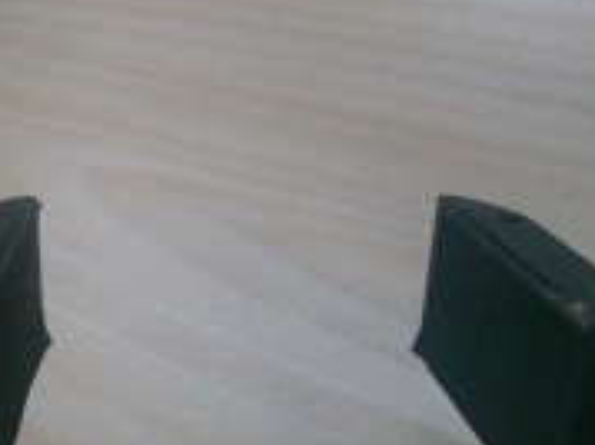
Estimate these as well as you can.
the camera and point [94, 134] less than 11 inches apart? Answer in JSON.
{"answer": true}
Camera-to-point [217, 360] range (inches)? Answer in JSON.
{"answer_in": 6.5}
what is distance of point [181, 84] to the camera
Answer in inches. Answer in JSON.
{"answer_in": 8.0}
